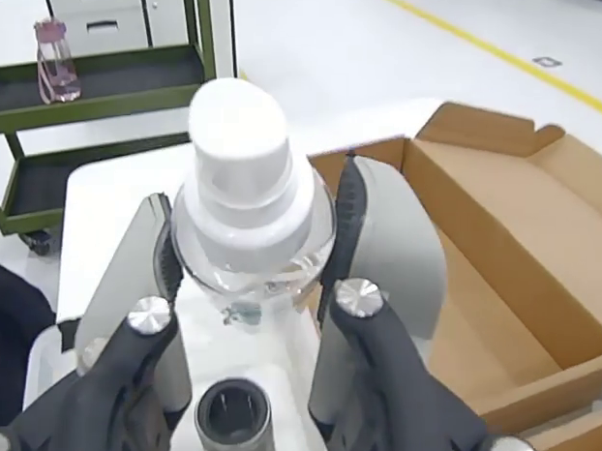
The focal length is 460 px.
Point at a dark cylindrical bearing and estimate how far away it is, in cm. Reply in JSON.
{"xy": [231, 416], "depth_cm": 32.6}
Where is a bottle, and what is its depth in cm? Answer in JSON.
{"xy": [55, 65], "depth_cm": 120.4}
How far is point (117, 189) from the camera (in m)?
0.621
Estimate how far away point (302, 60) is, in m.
2.249
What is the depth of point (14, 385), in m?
0.623
